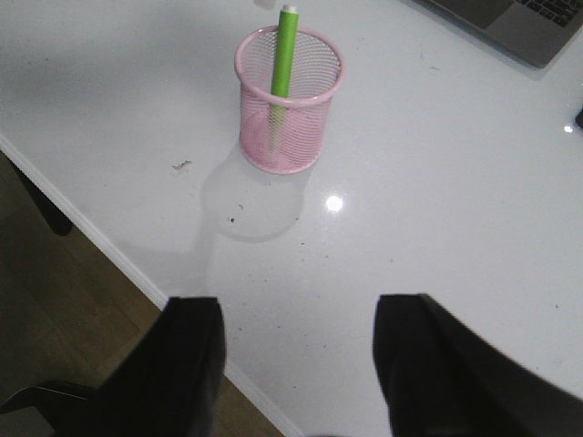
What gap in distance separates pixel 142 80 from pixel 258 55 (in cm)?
15.0

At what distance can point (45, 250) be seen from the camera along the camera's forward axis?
1.162 metres

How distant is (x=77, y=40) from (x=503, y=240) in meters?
0.475

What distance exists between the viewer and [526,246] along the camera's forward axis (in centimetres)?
40.7

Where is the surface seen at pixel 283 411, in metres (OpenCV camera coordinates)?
(-0.004, 0.145, 0.320)

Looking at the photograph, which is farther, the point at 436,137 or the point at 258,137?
the point at 436,137

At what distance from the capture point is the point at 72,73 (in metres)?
0.461

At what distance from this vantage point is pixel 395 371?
0.316 feet

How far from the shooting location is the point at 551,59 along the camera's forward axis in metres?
0.527

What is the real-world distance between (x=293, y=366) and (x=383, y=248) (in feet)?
0.422

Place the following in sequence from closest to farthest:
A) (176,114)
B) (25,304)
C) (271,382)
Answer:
(271,382)
(176,114)
(25,304)

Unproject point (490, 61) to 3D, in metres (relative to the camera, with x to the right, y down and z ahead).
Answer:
(0.236, -0.171, 0.529)

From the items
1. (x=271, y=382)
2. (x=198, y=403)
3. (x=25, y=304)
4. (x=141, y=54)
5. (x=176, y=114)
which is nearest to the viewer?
(x=198, y=403)

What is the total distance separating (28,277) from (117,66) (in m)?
0.864

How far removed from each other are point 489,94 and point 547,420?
496 mm

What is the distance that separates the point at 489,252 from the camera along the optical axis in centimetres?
40.1

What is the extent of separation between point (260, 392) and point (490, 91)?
1.319ft

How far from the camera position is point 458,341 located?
8.9 centimetres

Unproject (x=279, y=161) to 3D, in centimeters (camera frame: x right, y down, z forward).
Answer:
(-0.9, -4.2, 40.8)

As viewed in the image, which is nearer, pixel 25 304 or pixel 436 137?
pixel 436 137

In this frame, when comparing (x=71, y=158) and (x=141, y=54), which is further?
(x=141, y=54)

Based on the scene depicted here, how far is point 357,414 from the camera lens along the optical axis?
1.061 ft

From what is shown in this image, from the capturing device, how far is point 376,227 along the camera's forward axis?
40.3cm
